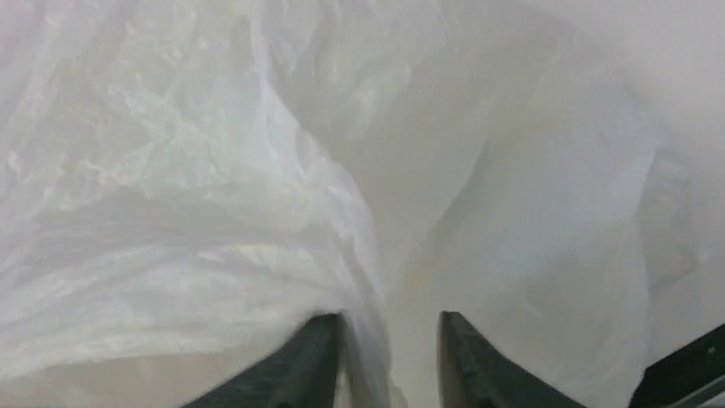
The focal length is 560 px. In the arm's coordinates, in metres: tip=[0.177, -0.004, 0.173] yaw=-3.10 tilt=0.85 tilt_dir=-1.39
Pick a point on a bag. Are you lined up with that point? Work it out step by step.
Bag: pixel (180, 177)
Spot straight below the gripper: (435, 274)
Error right in the picture ≈ -0.146 m
Error up in the picture ≈ 0.055 m
Picture right, in the arm's axes = (cos(yaw), sin(yaw)) = (cos(-3.10), sin(-3.10)) = (-0.999, -0.042)
Picture up, in the arm's axes = (-sin(yaw), cos(yaw)) = (0.042, -0.999)
Move = error right × picture right + error up × picture up = -0.146 × (-0.999, -0.042) + 0.055 × (0.042, -0.999) = (0.148, -0.049) m
Target = tip + move = (0.177, -0.004) + (0.148, -0.049) = (0.325, -0.053) m
Length of the move = √(0.148² + (-0.049)²) = 0.156 m
Lined up (within 0.02 m)? 0.156 ≥ 0.02, so no
